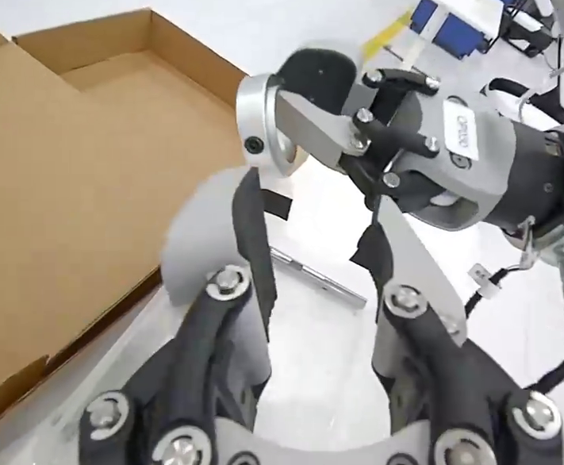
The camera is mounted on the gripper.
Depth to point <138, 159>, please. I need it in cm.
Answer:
38.9 centimeters.
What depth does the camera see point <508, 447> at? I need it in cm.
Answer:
6.5 centimeters.
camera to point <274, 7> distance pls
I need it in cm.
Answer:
243.0 centimeters.
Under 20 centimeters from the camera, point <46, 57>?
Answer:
No.
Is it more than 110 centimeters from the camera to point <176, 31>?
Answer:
No.
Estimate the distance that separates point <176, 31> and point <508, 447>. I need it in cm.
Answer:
63.8 centimeters.
